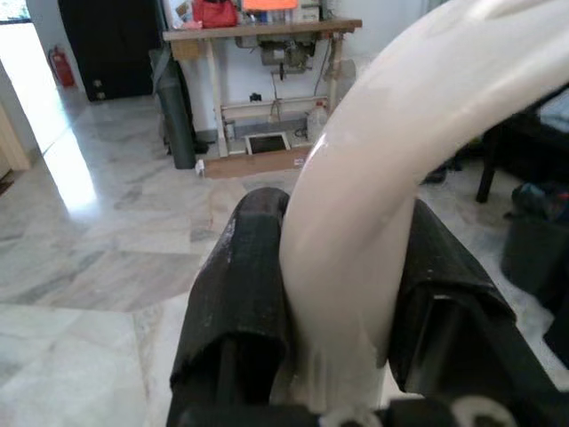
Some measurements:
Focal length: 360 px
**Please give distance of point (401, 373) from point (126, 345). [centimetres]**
About 111.7 cm, straight-line.

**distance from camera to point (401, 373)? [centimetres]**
It's about 6.7 cm away.

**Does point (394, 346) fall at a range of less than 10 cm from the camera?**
yes

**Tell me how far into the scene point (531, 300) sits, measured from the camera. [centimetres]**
The camera is 107.8 cm from point (531, 300).

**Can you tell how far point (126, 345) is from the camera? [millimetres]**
Somewhere near 1016 mm.

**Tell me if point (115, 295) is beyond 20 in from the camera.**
yes

